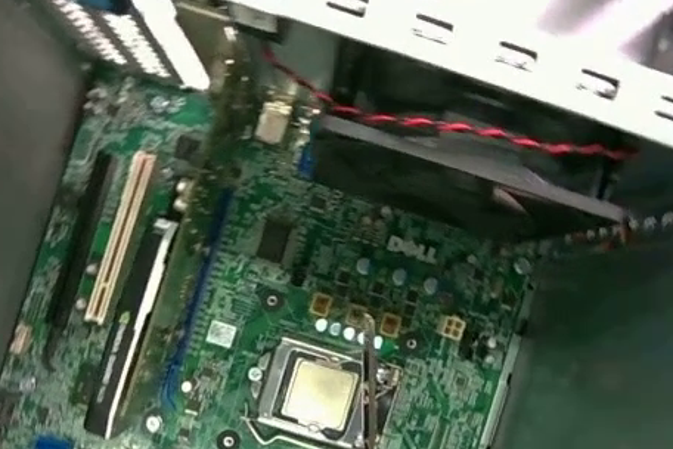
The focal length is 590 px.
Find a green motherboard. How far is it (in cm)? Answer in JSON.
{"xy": [207, 282], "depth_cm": 29.7}
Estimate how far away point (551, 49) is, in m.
0.146
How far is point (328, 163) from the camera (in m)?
0.215
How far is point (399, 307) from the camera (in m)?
0.302
